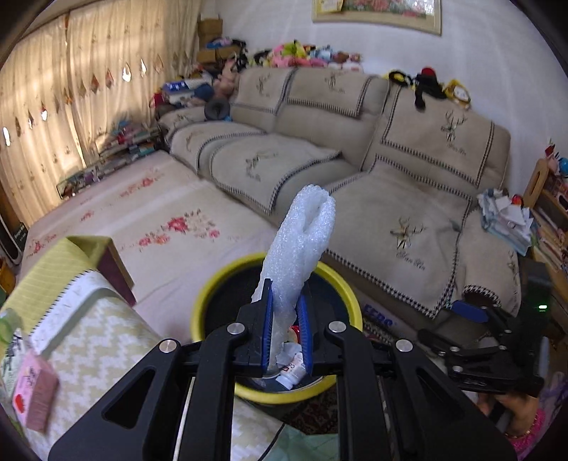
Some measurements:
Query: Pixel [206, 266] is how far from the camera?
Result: ~924 millimeters
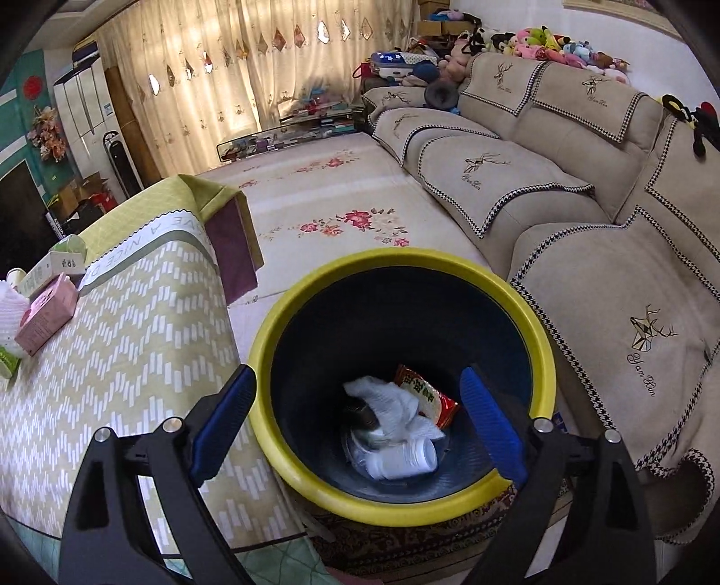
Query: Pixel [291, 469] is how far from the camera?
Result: ~141 millimeters
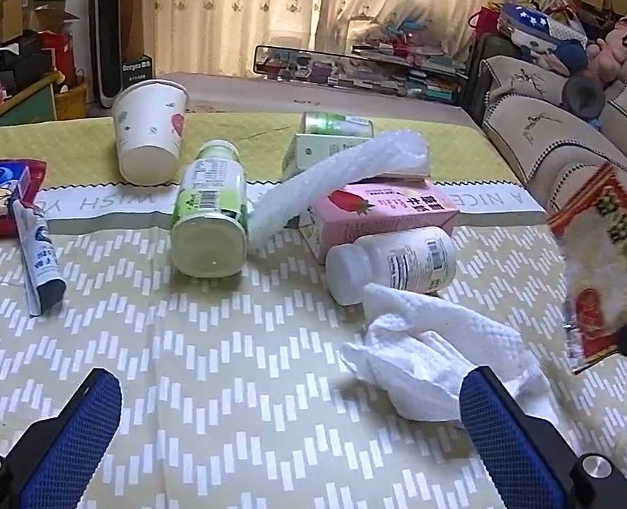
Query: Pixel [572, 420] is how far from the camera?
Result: ~241 millimeters
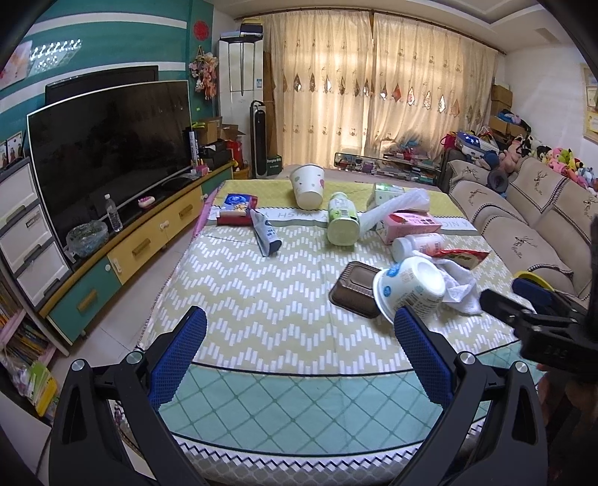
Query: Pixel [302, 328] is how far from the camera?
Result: ~252 millimeters
